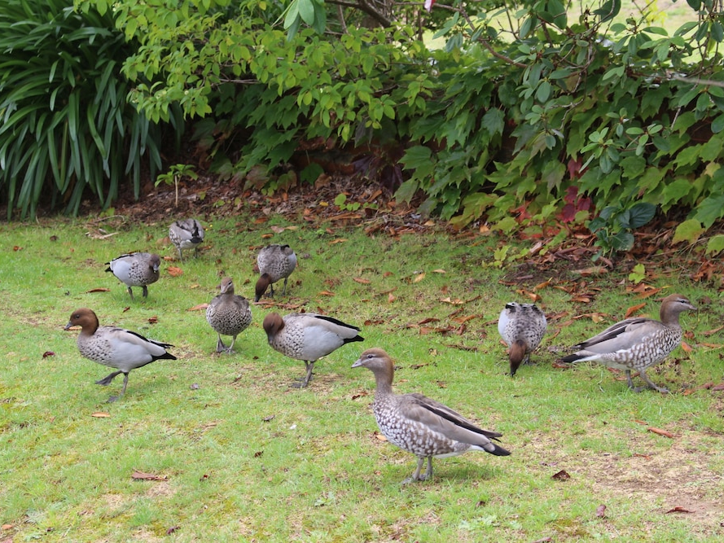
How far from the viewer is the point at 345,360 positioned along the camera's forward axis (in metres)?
7.65

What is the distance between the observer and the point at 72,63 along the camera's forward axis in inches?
500

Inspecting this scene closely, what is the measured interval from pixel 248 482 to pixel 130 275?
4.59 metres

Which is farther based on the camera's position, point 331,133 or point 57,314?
point 331,133

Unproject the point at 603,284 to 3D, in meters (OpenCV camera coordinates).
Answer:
(2.59, 0.14, 8.74)

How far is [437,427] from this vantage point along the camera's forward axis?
4.93m

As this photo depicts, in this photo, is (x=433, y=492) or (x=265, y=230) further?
(x=265, y=230)

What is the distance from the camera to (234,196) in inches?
502

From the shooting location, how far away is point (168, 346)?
23.6 feet

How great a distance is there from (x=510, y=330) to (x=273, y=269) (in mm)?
3241

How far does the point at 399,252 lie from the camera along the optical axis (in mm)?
10306

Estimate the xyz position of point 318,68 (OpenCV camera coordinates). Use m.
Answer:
(-0.53, -2.47, 9.91)

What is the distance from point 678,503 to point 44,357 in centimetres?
571

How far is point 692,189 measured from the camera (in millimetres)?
8708

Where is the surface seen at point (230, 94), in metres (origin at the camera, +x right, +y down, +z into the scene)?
(-2.09, -2.83, 12.95)

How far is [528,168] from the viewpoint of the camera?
10.1 meters

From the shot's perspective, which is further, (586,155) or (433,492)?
(586,155)

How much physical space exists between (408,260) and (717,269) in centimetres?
351

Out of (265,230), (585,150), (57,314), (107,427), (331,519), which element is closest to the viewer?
(331,519)

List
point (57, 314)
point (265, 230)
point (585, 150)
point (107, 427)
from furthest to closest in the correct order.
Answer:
1. point (265, 230)
2. point (57, 314)
3. point (585, 150)
4. point (107, 427)

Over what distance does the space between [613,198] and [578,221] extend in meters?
0.54

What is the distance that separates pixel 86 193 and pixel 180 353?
6683 mm

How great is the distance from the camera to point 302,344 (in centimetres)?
690
